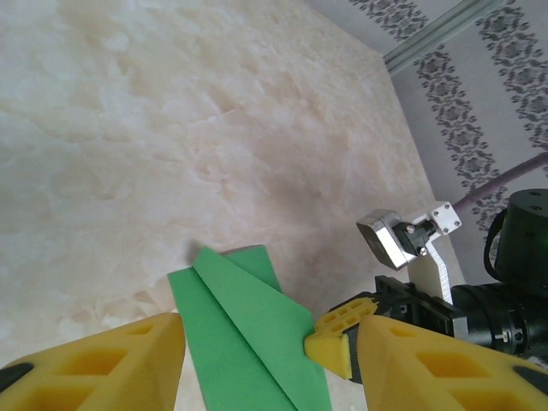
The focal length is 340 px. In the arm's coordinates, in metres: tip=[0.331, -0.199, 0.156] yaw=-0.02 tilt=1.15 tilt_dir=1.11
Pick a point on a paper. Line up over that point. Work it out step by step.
Paper: pixel (248, 334)
Spot straight below the gripper: (93, 361)
Offset right in the image ≈ 0.100 m
Offset up in the image ≈ 0.025 m
Image right, in the arm's axes = (cos(yaw), sin(yaw)) = (cos(-0.02), sin(-0.02)) = (1.000, -0.020)
Image up, in the arm's axes = (-sin(yaw), cos(yaw)) = (0.020, 1.000)
Move = offset right × image right + offset up × image up = 0.100 × (1.000, -0.020) + 0.025 × (0.020, 1.000) = (0.101, 0.023) m
Target = tip + move = (0.331, -0.199) + (0.101, 0.023) = (0.432, -0.176) m
Length of the move = √(0.101² + 0.023²) = 0.104 m
Lined up before the move (within 0.02 m)? 0.104 ≥ 0.02, so no
